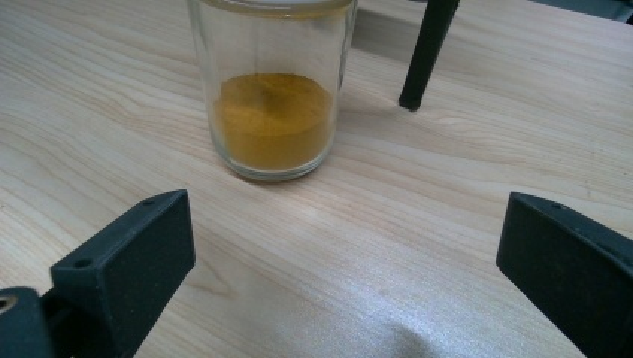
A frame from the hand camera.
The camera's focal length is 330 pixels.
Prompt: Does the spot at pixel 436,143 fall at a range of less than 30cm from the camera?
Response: yes

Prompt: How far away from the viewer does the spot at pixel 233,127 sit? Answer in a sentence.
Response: That's 14.6cm.

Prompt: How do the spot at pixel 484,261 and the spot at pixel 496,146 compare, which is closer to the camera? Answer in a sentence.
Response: The spot at pixel 484,261 is the nearer one.

